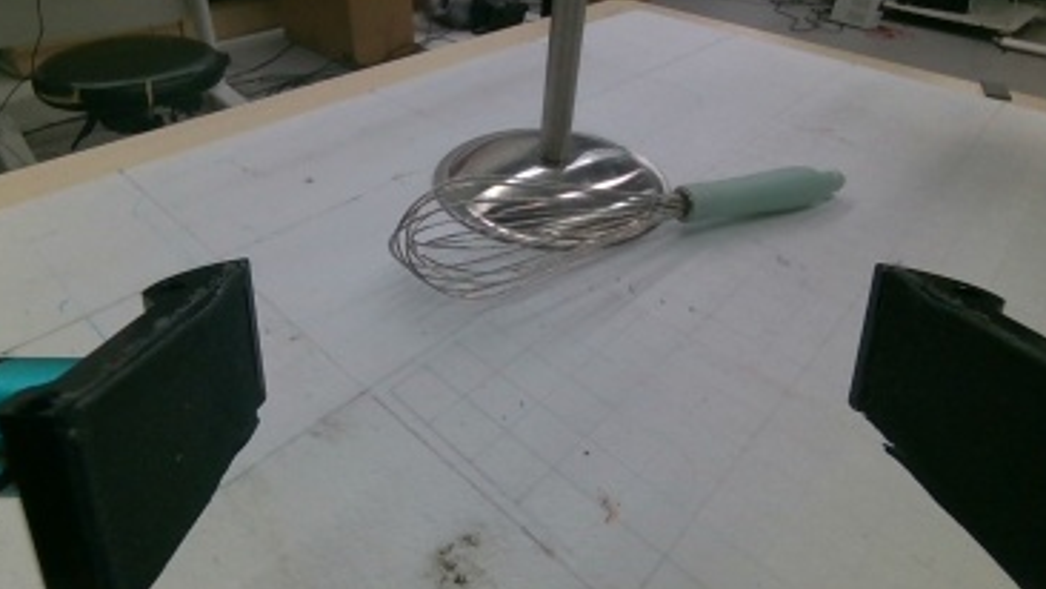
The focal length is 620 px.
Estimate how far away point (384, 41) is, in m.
2.33
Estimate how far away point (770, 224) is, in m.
0.37
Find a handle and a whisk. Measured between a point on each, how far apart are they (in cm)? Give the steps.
Handle: pixel (778, 190), depth: about 36.6 cm
Whisk: pixel (495, 230), depth: about 34.7 cm
Gap across the image: about 16.9 cm
Depth gap = 36.6 - 34.7 = 1.9 cm
Straight-line distance = sqrt(gap across the image^2 + depth gap^2) = sqrt(16.9^2 + 1.9^2) = 17.0 cm
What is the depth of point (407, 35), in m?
2.38
